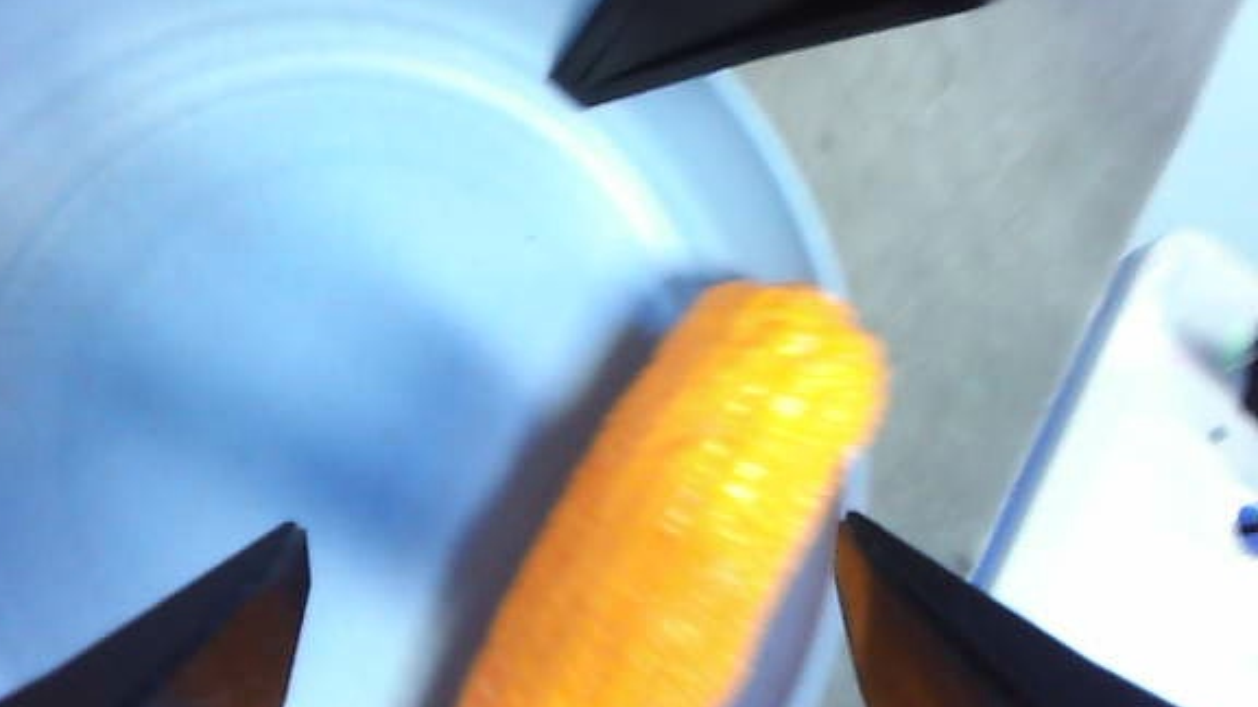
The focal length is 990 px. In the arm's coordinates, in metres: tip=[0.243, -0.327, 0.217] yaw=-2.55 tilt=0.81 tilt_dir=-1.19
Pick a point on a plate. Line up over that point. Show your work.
Plate: at (352, 217)
Spot straight below the gripper: (441, 669)
Error right in the picture ~ -0.035 m
Error up in the picture ~ 0.092 m
Picture right, in the arm's axes = (cos(yaw), sin(yaw)) = (cos(-2.55), sin(-2.55)) = (-0.830, -0.558)
Picture up, in the arm's axes = (-sin(yaw), cos(yaw)) = (0.558, -0.830)
Move = error right * picture right + error up * picture up = -0.035 * (-0.830, -0.558) + 0.092 * (0.558, -0.830) = (0.080, -0.057) m
Goal = tip + move = (0.243, -0.327) + (0.080, -0.057) = (0.323, -0.384) m
Distance to move = sqrt(0.080**2 + (-0.057)**2) = 0.098 m
Lined up before the move (within 0.02 m)? 0.098 >= 0.02, so no
